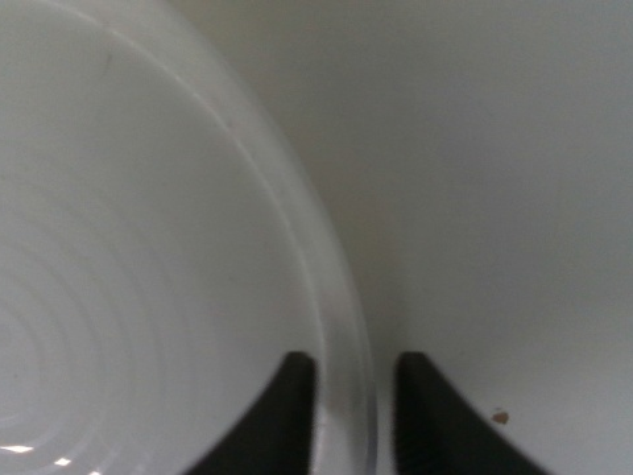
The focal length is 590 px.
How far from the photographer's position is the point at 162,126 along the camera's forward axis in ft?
0.38

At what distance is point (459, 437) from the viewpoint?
3.31 inches

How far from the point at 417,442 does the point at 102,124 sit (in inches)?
3.25

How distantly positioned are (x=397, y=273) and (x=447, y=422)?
38 mm

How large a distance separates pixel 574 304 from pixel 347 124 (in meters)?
0.06

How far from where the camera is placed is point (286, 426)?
0.286 ft

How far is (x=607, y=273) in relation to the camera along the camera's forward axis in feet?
0.37

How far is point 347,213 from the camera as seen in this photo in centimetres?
11.9

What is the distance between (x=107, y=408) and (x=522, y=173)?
99 millimetres

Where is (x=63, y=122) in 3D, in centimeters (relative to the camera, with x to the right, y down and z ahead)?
(-5.0, -2.3, 11.8)

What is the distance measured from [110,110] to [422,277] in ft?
0.23

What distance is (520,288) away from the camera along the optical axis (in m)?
0.12

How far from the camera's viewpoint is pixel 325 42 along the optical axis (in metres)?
0.11

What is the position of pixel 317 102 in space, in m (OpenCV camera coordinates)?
(0.000, -0.026, 0.116)

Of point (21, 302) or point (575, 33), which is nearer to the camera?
point (575, 33)

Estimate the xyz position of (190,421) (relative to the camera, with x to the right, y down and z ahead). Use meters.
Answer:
(-0.027, 0.039, 0.127)

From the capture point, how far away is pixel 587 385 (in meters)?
0.12

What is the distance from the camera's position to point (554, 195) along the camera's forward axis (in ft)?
0.37

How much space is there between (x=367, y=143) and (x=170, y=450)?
0.256 feet

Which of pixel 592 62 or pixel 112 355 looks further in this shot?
pixel 112 355

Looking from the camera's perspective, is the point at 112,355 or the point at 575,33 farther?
the point at 112,355
